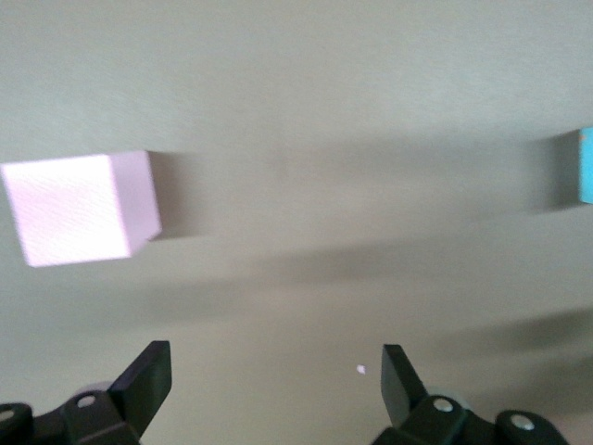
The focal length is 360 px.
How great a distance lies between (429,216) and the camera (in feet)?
0.924

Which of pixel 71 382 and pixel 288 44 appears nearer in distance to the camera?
pixel 288 44

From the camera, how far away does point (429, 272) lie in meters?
0.292

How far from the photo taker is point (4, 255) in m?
0.265

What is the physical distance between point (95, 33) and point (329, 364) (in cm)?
30.2

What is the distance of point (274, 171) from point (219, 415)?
0.214 metres

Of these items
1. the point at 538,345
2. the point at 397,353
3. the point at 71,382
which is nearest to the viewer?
the point at 397,353

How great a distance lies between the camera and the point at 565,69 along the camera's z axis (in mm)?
264

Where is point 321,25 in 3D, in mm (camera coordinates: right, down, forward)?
(15, -138, 246)

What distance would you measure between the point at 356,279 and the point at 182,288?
0.137 meters

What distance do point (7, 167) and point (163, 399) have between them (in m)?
0.156

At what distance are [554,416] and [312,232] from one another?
0.292 meters

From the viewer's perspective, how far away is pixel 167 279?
278 millimetres

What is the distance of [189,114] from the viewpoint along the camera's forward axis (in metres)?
0.253

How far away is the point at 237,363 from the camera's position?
298 mm

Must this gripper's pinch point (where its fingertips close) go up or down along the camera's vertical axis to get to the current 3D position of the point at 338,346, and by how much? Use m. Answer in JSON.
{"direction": "down", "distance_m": 0.038}

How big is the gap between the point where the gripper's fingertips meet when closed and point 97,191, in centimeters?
13.6

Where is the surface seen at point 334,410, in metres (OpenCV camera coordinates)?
(0.030, 0.162, 0.315)

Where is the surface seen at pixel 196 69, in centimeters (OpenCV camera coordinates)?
(-7.1, -10.9, 24.7)

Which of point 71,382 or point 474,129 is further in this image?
point 71,382

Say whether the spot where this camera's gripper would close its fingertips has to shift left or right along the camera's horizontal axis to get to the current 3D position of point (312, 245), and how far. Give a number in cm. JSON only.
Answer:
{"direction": "right", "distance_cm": 2.1}

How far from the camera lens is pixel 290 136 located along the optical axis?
261 mm

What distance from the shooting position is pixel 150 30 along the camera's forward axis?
239mm

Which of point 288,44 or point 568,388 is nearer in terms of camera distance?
point 288,44

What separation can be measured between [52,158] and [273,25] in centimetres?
18.2

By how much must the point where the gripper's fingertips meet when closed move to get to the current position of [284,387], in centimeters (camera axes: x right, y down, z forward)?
(-0.2, 7.5, 14.2)

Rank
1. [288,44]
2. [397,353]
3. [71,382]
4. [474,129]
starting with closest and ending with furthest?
1. [397,353]
2. [288,44]
3. [474,129]
4. [71,382]
